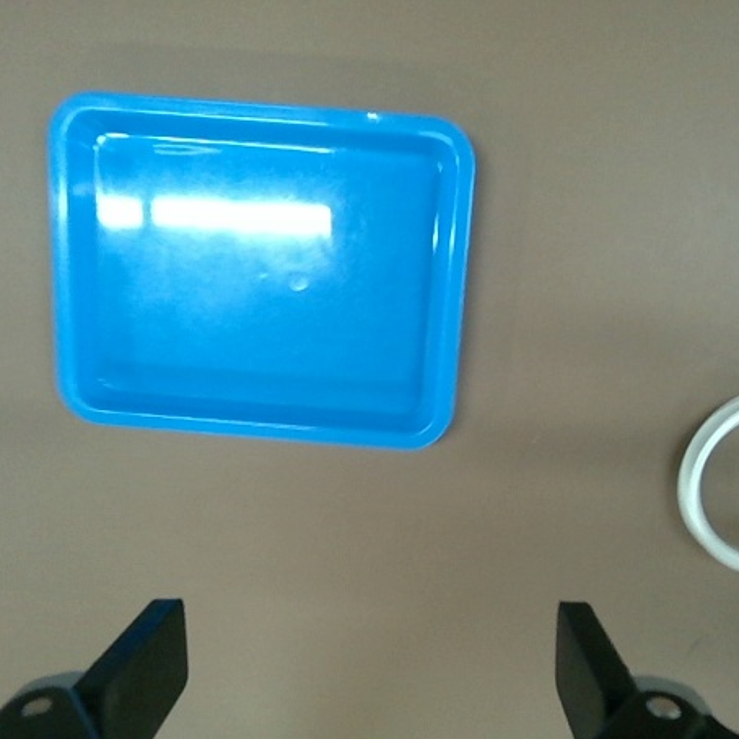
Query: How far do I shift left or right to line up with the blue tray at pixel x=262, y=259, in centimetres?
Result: My estimate is 11.4 centimetres to the left.
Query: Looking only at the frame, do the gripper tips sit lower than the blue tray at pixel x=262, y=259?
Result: Yes.
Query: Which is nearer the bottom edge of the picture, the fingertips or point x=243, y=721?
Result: Point x=243, y=721 is closer to the bottom edge than the fingertips.
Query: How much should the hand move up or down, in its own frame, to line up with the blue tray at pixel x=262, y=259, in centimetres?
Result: It's 14.5 centimetres up.
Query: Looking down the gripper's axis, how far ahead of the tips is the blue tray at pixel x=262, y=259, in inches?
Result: Looks like 14.9 inches.
